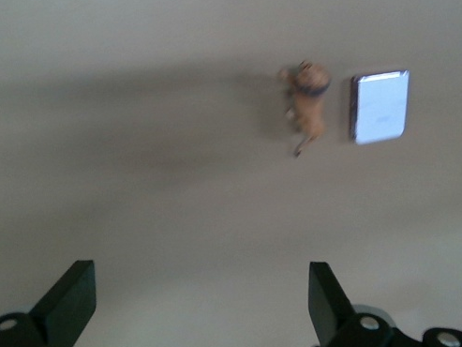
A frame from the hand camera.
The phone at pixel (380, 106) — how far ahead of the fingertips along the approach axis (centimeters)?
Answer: 30.6 centimeters
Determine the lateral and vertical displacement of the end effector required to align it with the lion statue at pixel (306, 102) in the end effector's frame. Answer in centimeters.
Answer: 10.0 centimeters to the right / 7.4 centimeters up
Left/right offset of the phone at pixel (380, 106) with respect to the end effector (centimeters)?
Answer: 20.7 centimeters to the right
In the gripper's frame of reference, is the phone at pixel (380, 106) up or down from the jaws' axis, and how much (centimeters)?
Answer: 6.9 centimeters up
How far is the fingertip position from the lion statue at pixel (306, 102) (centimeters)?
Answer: 27.9 centimeters
